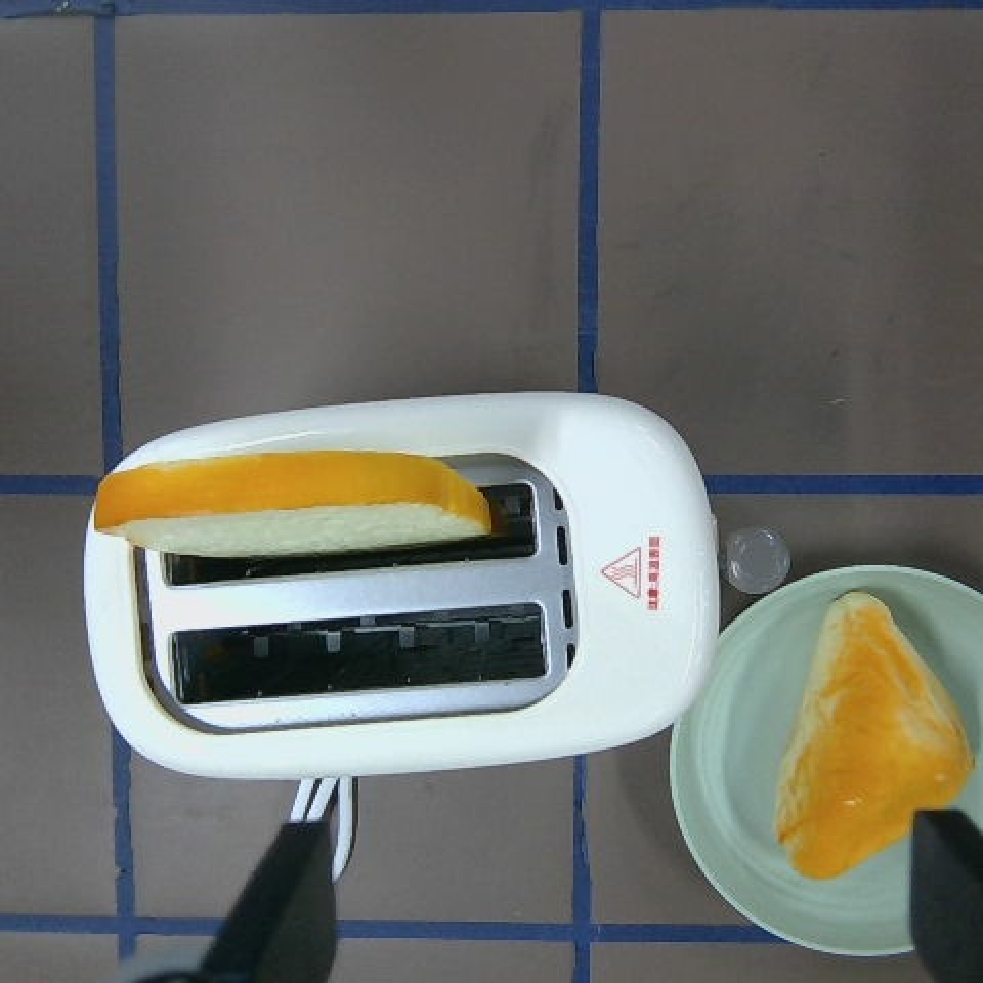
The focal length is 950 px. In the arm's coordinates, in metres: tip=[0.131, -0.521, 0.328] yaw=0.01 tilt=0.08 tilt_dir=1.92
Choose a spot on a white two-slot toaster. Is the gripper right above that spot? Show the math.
White two-slot toaster: at (551, 635)
Going straight down, the gripper lands at: (595, 653)
Error right in the image ≈ -0.015 m
Error up in the image ≈ 0.005 m
Image right, in the arm's axes = (cos(yaw), sin(yaw)) = (cos(0.01), sin(0.01)) = (1.000, 0.010)
Image up, in the arm's axes = (-sin(yaw), cos(yaw)) = (-0.010, 1.000)
Move = error right · image right + error up · image up = -0.015 · (1.000, 0.010) + 0.005 · (-0.010, 1.000) = (-0.015, 0.005) m
Target = tip + move = (0.131, -0.521) + (-0.015, 0.005) = (0.116, -0.516) m
Distance to move = √((-0.015)² + 0.005²) = 0.016 m
Lined up (within 0.02 m)? 0.016 < 0.02, so yes
